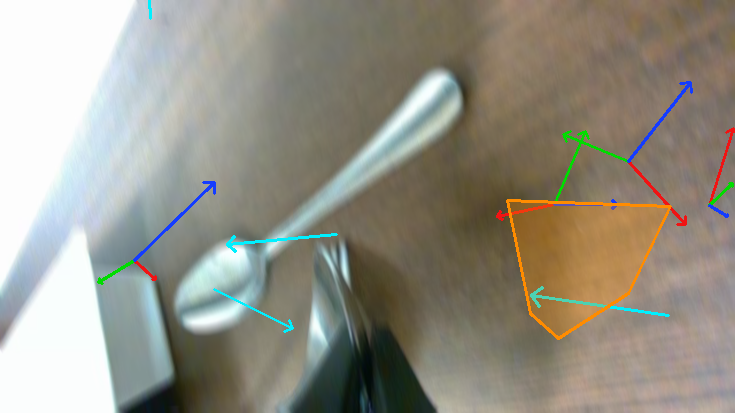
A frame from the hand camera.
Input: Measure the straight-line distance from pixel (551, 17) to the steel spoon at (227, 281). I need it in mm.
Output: Roughly 185 mm.
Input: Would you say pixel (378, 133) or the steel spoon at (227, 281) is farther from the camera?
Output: The steel spoon at (227, 281).
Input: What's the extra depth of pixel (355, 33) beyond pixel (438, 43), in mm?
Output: Roughly 25 mm.
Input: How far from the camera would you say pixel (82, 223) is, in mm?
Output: Roughly 405 mm.
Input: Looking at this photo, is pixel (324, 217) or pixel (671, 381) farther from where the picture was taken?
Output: Pixel (324, 217).
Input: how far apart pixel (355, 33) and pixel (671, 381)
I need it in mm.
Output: Roughly 161 mm.
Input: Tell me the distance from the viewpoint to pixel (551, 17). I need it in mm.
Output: Roughly 113 mm.
